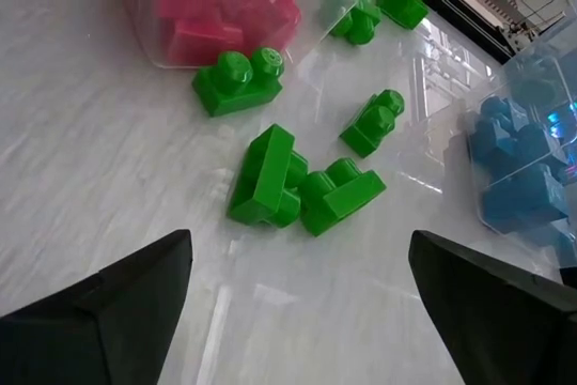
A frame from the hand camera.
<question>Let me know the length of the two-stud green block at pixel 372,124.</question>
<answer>6.5 cm</answer>
